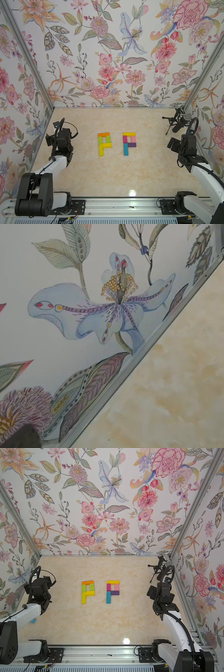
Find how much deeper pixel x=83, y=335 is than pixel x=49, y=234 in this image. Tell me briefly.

0.076 meters behind.

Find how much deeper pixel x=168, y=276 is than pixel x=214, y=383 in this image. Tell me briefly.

0.129 meters behind.

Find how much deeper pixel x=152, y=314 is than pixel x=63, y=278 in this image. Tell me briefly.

0.126 meters behind.

